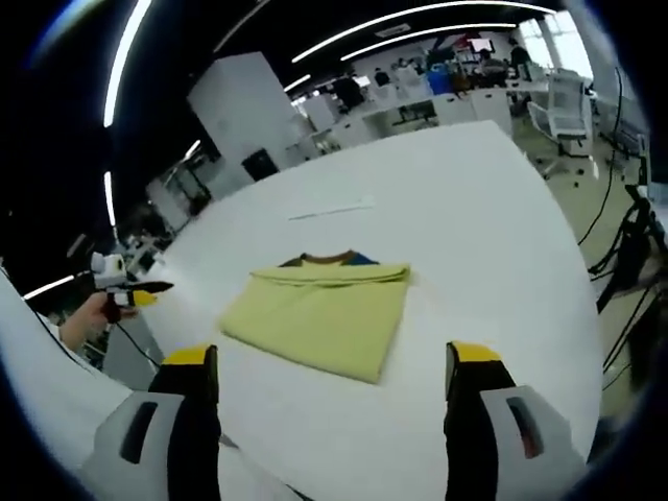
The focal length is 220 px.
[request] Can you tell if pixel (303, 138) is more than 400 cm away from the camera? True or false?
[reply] False.
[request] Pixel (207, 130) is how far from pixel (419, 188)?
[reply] 382.8 cm.
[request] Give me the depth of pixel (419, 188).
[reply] 50.1 cm.
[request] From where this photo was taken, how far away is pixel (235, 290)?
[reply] 53.6 cm.
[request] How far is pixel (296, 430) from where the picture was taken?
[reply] 21.3 cm.
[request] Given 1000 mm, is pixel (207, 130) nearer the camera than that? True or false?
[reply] False.
